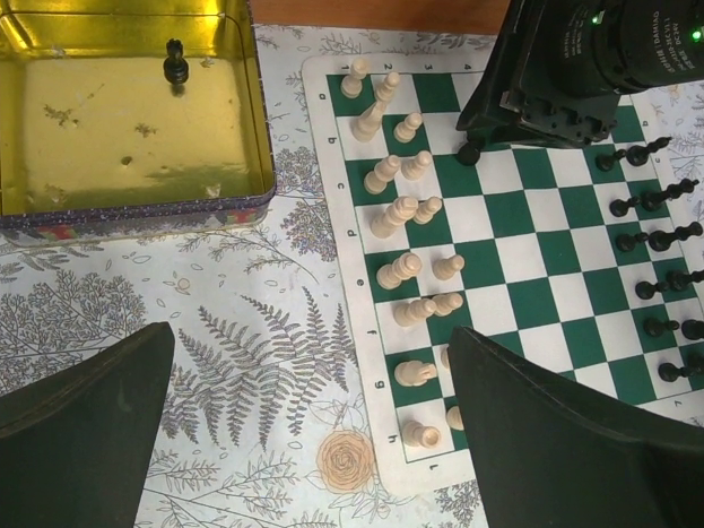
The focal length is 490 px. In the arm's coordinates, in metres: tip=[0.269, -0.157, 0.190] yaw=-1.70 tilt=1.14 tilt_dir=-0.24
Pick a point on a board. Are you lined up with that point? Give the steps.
Board: at (545, 283)
Spot straight below the gripper: (252, 370)
Offset right in the picture ~ 0.230 m
Offset up in the picture ~ 0.071 m
Picture right, in the arm's axes = (cos(yaw), sin(yaw)) = (cos(-1.70), sin(-1.70)) = (-0.129, -0.992)
Picture up, in the arm's axes = (-sin(yaw), cos(yaw)) = (0.992, -0.129)
Move = offset right * picture right + offset up * picture up = 0.230 * (-0.129, -0.992) + 0.071 * (0.992, -0.129) = (0.041, -0.237) m
Goal = tip + move = (0.269, -0.157) + (0.041, -0.237) = (0.310, -0.394) m
Length of the move = sqrt(0.041**2 + (-0.237)**2) = 0.241 m
Lined up (within 0.02 m)? 0.241 >= 0.02, so no
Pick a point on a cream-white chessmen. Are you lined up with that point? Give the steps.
Cream-white chessmen: at (352, 83)
Spot straight below the gripper: (252, 370)
Offset right in the picture ~ 0.067 m
Offset up in the picture ~ 0.219 m
Picture right, in the arm's axes = (cos(yaw), sin(yaw)) = (cos(-1.70), sin(-1.70)) = (-0.129, -0.992)
Picture up, in the arm's axes = (-sin(yaw), cos(yaw)) = (0.992, -0.129)
Move = offset right * picture right + offset up * picture up = 0.067 * (-0.129, -0.992) + 0.219 * (0.992, -0.129) = (0.209, -0.095) m
Goal = tip + move = (0.269, -0.157) + (0.209, -0.095) = (0.478, -0.252) m
Length of the move = sqrt(0.209**2 + (-0.095)**2) = 0.230 m
Lined up (within 0.02 m)? 0.230 >= 0.02, so no
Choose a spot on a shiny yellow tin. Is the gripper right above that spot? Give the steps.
Shiny yellow tin: at (112, 153)
Spot straight below the gripper: (252, 370)
Offset right in the picture ~ -0.100 m
Offset up in the picture ~ 0.143 m
Picture right, in the arm's axes = (cos(yaw), sin(yaw)) = (cos(-1.70), sin(-1.70)) = (-0.129, -0.992)
Picture up, in the arm's axes = (-sin(yaw), cos(yaw)) = (0.992, -0.129)
Move = offset right * picture right + offset up * picture up = -0.100 * (-0.129, -0.992) + 0.143 * (0.992, -0.129) = (0.155, 0.081) m
Goal = tip + move = (0.269, -0.157) + (0.155, 0.081) = (0.424, -0.076) m
Length of the move = sqrt(0.155**2 + 0.081**2) = 0.175 m
Lined up (within 0.02 m)? 0.175 >= 0.02, so no
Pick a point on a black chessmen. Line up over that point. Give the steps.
Black chessmen: at (661, 237)
Spot straight below the gripper: (252, 370)
Offset right in the picture ~ 0.345 m
Offset up in the picture ~ 0.115 m
Picture right, in the arm's axes = (cos(yaw), sin(yaw)) = (cos(-1.70), sin(-1.70)) = (-0.129, -0.992)
Picture up, in the arm's axes = (-sin(yaw), cos(yaw)) = (0.992, -0.129)
Move = offset right * picture right + offset up * picture up = 0.345 * (-0.129, -0.992) + 0.115 * (0.992, -0.129) = (0.070, -0.357) m
Goal = tip + move = (0.269, -0.157) + (0.070, -0.357) = (0.339, -0.514) m
Length of the move = sqrt(0.070**2 + (-0.357)**2) = 0.364 m
Lined up already (within 0.02 m)? 0.364 >= 0.02, so no
